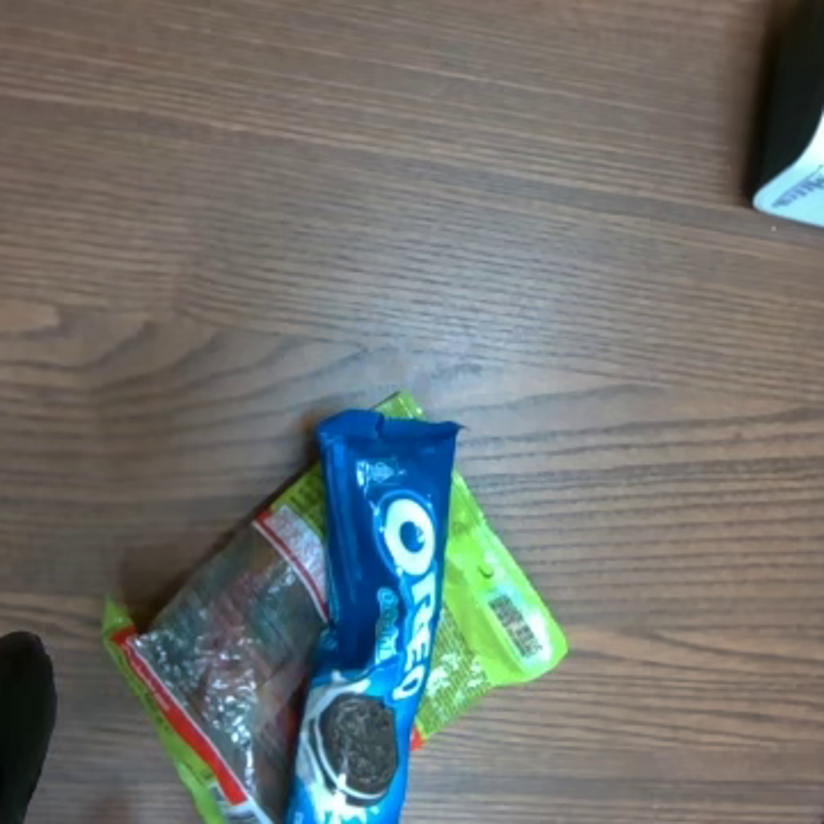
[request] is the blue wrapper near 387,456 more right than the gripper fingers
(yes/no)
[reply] No.
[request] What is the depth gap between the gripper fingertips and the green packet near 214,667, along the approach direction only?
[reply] ~14.8 centimetres.
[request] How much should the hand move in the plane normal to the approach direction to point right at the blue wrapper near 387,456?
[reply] Left 1.8 centimetres and down 6.9 centimetres.
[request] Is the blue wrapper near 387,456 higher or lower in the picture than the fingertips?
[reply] Higher.
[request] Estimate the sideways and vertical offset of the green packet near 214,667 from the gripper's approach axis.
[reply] Left 8.7 centimetres and down 14.6 centimetres.
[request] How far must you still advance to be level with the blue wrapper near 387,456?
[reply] ~18.0 centimetres.
